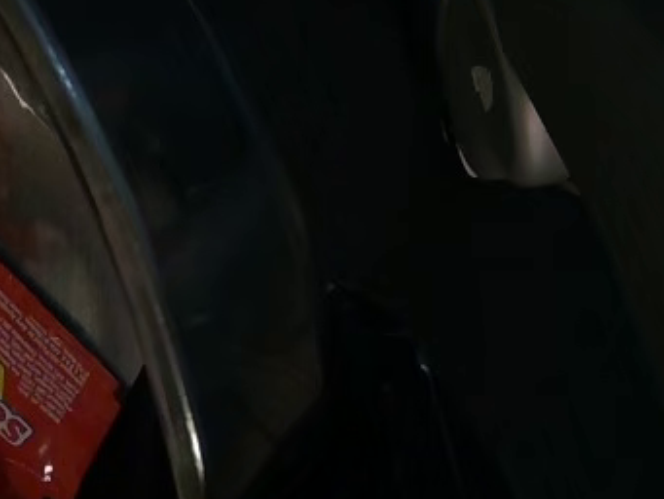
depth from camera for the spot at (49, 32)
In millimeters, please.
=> Somewhere near 62 millimeters.
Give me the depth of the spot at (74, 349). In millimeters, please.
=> I'd estimate 151 millimeters.
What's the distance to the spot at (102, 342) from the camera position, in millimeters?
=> 150 millimeters from the camera.
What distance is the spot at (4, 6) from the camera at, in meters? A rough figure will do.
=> Estimated at 0.06 meters.
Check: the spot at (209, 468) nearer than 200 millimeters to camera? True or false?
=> true
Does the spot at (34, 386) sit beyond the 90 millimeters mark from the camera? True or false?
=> true
